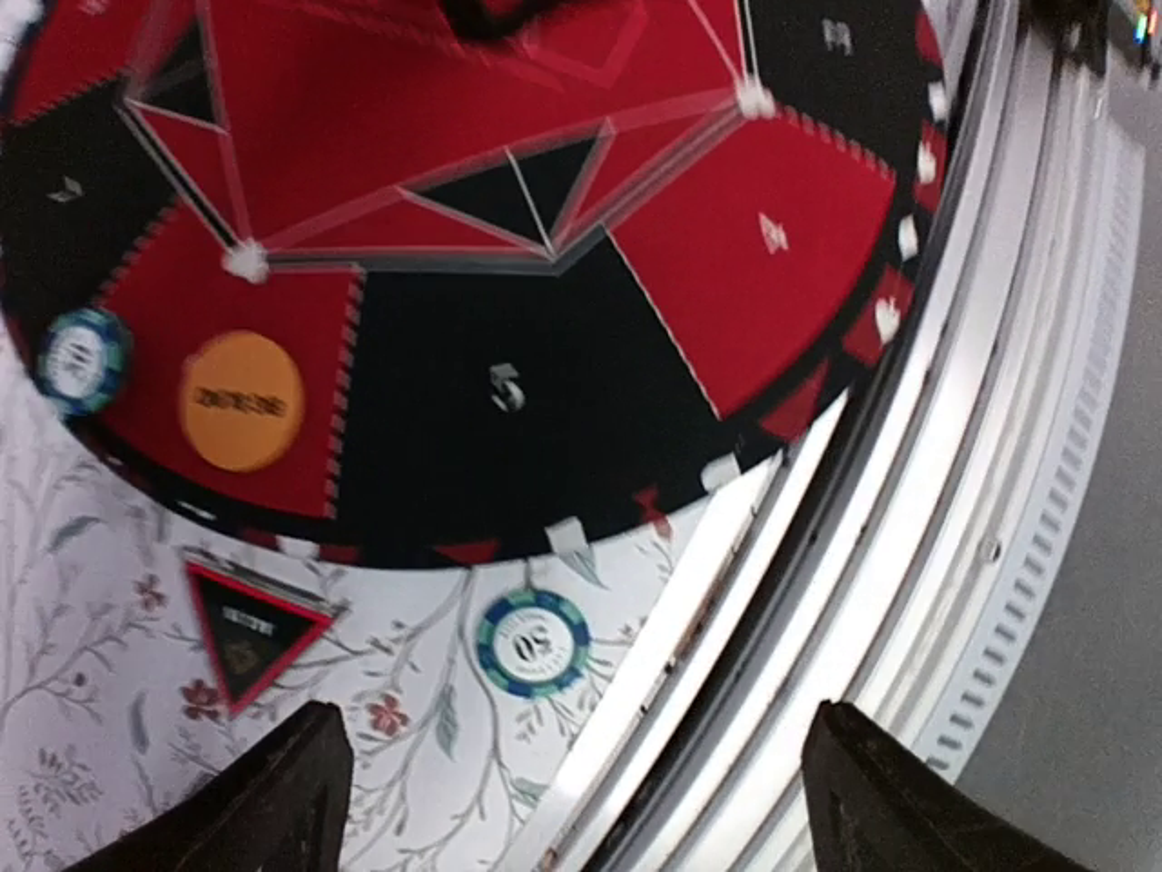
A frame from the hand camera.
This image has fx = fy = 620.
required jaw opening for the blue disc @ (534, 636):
39 millimetres
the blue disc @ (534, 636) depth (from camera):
205 millimetres
